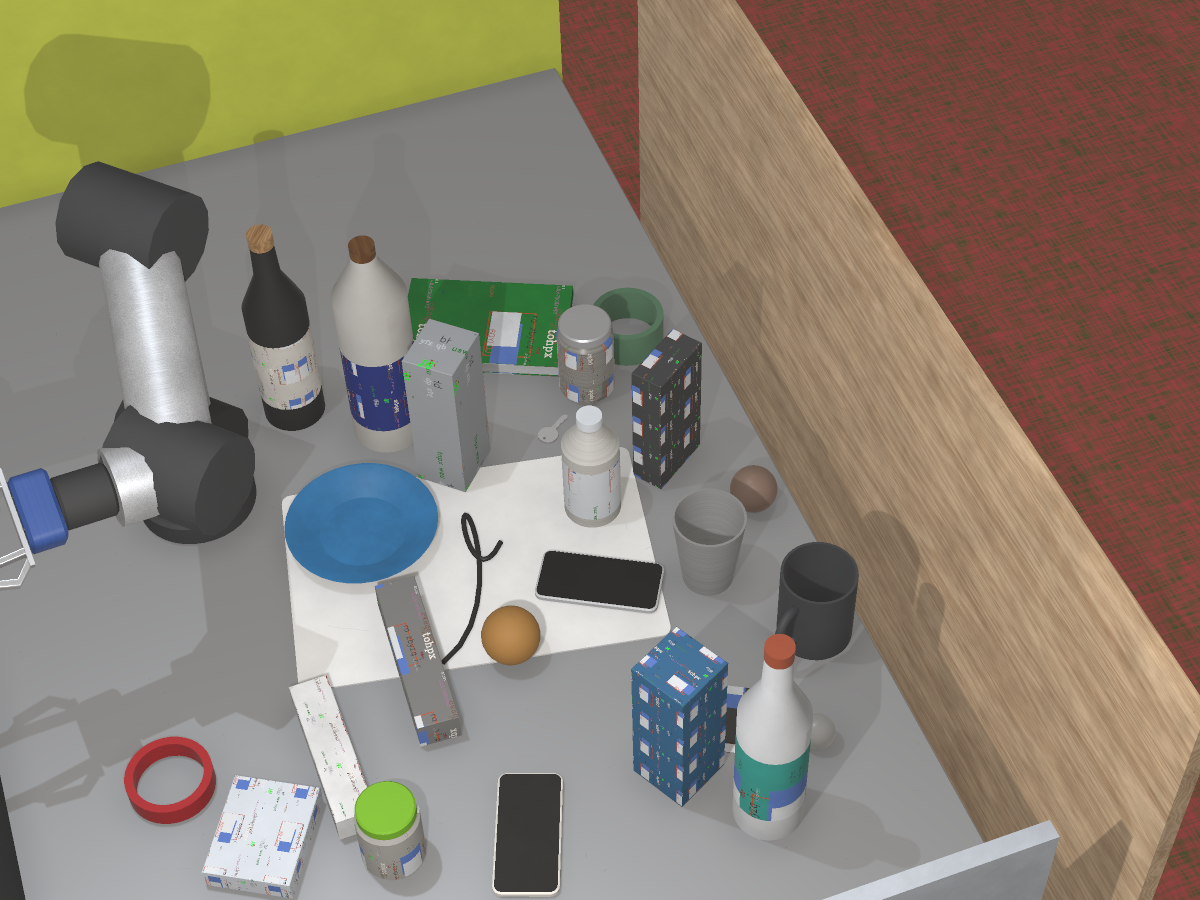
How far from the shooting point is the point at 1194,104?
396.7cm

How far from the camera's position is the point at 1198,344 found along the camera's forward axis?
11.673ft

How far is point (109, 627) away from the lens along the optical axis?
7.759 feet

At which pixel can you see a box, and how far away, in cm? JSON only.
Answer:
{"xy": [263, 836], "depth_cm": 215.0}

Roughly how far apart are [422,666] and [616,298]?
606 millimetres

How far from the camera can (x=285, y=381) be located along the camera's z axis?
8.149 feet

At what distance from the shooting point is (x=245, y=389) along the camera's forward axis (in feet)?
8.53

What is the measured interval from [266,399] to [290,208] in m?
0.40

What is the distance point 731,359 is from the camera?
3.05 meters

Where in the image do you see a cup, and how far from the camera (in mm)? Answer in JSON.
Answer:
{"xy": [708, 538], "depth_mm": 2389}

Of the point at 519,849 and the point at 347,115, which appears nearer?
the point at 519,849

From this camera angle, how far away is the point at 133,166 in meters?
2.86

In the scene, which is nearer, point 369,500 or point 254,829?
point 254,829

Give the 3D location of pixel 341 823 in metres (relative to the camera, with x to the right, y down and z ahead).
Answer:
(-0.271, 0.392, 2.155)

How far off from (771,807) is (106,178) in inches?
37.24

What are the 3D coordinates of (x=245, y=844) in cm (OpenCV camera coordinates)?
(-37.0, 41.2, 214.5)

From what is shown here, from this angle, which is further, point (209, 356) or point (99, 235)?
point (209, 356)

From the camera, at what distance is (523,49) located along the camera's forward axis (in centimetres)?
295.3

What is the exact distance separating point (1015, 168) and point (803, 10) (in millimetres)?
611
